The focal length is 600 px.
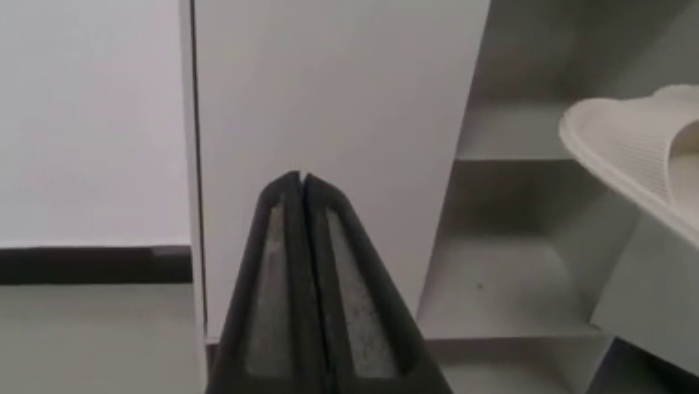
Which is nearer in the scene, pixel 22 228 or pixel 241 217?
pixel 241 217

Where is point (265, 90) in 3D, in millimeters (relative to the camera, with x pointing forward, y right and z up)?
(432, -63, 77)

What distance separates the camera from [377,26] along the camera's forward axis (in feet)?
1.40

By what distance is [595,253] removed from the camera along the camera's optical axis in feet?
2.15

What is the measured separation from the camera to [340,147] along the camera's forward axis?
0.47 meters

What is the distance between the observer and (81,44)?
1.940 ft

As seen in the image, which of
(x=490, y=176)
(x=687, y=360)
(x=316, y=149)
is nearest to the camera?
(x=316, y=149)

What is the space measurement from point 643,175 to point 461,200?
1.439ft

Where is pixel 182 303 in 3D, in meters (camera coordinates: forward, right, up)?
(0.723, -0.212, -0.135)

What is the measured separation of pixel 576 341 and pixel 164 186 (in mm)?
508

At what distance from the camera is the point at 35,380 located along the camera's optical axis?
611 mm

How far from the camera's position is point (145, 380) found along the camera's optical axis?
0.64 metres

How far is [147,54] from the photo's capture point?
61.1 centimetres

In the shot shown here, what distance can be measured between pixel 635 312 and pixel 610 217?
94mm

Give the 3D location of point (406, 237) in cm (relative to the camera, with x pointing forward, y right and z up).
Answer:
(53.7, 4.7, -3.6)

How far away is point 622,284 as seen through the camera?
612mm

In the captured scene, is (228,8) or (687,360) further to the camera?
(687,360)

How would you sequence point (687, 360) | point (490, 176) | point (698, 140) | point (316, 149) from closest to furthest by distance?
point (698, 140)
point (316, 149)
point (687, 360)
point (490, 176)

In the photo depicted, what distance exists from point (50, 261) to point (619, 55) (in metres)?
0.67

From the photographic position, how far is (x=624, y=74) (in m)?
0.61

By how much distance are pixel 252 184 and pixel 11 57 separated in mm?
328

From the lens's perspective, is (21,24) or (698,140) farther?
(21,24)

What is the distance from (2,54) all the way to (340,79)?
38.7cm
